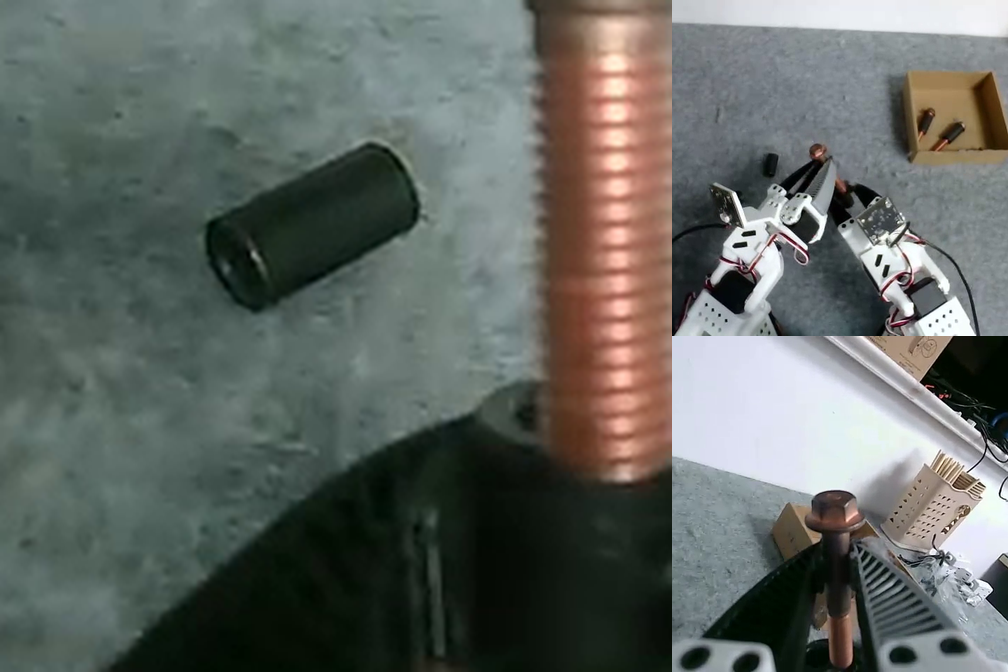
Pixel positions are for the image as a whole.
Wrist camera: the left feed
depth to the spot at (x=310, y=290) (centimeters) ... 27.1
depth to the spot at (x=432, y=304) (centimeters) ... 26.9
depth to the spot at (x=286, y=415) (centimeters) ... 25.2
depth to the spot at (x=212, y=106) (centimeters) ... 30.3
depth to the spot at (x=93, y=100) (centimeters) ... 30.1
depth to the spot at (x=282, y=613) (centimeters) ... 10.5
